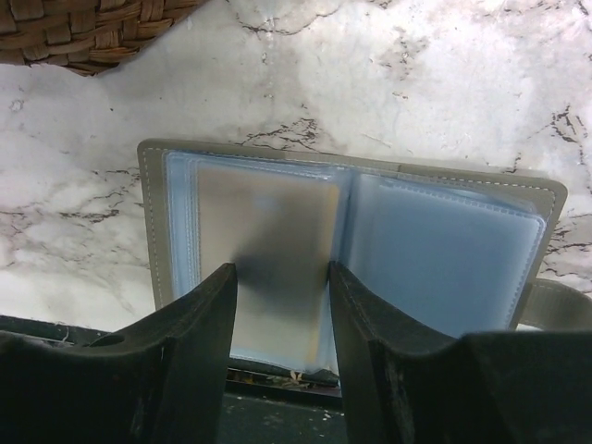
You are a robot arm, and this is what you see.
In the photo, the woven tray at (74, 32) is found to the left of the gripper.
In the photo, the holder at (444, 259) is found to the right of the gripper.
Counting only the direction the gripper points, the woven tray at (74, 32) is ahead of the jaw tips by 0.023 m.
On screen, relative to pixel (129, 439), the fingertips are higher.
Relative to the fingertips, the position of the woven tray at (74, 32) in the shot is higher.
